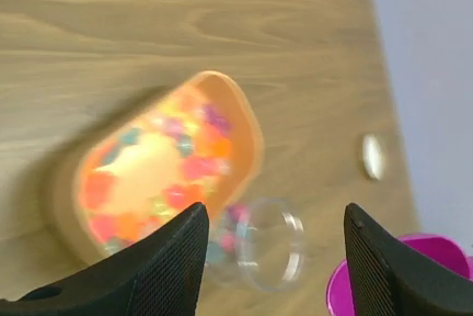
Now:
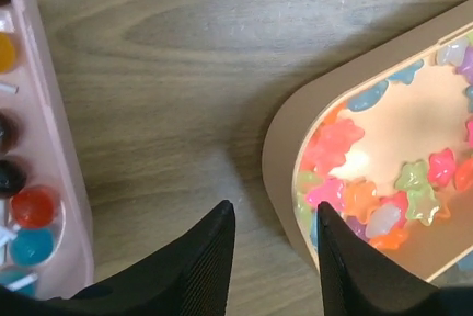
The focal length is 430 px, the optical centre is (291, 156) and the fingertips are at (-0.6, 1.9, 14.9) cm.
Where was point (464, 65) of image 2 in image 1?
[167, 129]
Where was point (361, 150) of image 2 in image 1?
[118, 193]
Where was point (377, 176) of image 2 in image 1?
[133, 209]
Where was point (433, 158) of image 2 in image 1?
[167, 191]
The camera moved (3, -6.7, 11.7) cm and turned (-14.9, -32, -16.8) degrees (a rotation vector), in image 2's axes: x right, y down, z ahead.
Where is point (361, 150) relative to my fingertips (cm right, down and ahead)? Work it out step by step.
Match in image 1: (118, 193)
Lens distortion: small
Without the rotation = (118, 193) rotated by (14.9, 32, 16.8) degrees = (378, 65)
Shift in y = 65 − 150 = -85 px
Pixels from centre = 65 − 156 = -91 px
Depth = (focal length × move down − pixels from centre × move ahead) / shift = (430 × (-6.7) − (-91) × 11.7) / (-85) = (-2881 − (-1064.7)) / (-85) = -1816.3 / (-85) = 21.4 cm
Right of the camera = (x − centre x) × depth / focal length = (361 − 291) × 21.4 / 430 = 3.5 cm
Down from the camera = (y − centre y) × depth / focal length = (150 − 156) × 21.4 / 430 = -0.3 cm
From the fingertips = (right, down, depth) − fingertips = (3.5, -0.3, 21.4) − (-0.6, 1.9, 14.9) = (4.1, -2.2, 6.5) cm
Is that point where the fingertips would close? no
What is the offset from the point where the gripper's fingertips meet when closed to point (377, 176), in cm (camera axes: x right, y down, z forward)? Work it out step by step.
Match in image 1: (133, 209)
Lens distortion: small
Without the rotation = (133, 209) rotated by (14.9, 32, 16.8) degrees = (387, 84)
Shift in y = 84 − 176 = -92 px
Pixels from centre = 84 − 156 = -72 px
Depth = (focal length × move down − pixels from centre × move ahead) / shift = (430 × (-6.7) − (-72) × 11.7) / (-92) = (-2881 − (-842.4)) / (-92) = -2038.6 / (-92) = 22.2 cm
Right of the camera = (x − centre x) × depth / focal length = (377 − 291) × 22.2 / 430 = 4.4 cm
Down from the camera = (y − centre y) × depth / focal length = (176 − 156) × 22.2 / 430 = 1.0 cm
From the fingertips = (right, down, depth) − fingertips = (4.4, 1.0, 22.2) − (-0.6, 1.9, 14.9) = (5.0, -0.9, 7.3) cm
Is that point where the fingertips would close? no
